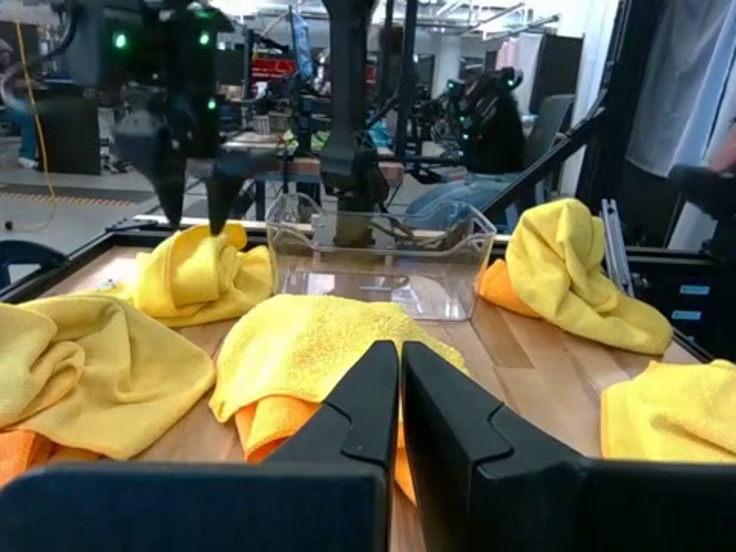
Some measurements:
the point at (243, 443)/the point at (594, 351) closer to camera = the point at (243, 443)
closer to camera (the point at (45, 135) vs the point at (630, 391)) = the point at (630, 391)
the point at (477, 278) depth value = 56.9 cm
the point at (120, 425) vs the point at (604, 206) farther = the point at (604, 206)
